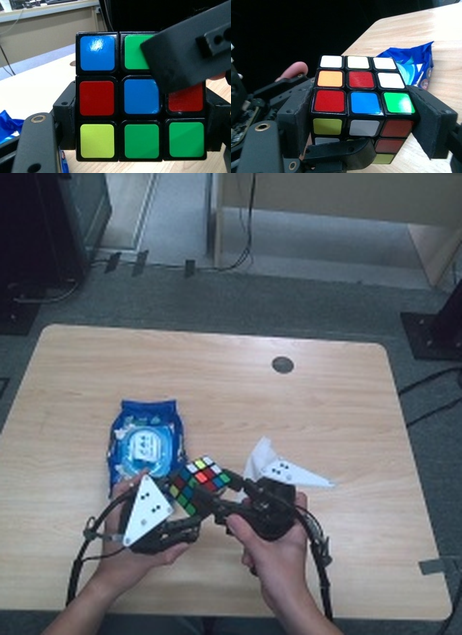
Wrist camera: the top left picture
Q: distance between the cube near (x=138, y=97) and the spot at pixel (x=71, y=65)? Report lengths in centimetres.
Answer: ~43.2 centimetres
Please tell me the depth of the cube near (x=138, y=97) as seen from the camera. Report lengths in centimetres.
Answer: ~7.1 centimetres
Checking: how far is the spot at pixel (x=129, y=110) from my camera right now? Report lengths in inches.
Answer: ~2.8 inches
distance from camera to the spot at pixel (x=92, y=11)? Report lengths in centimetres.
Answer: ~177.1 centimetres
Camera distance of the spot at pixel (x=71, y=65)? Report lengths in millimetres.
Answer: ~473 millimetres
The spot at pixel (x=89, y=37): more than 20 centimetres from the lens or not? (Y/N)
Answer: N
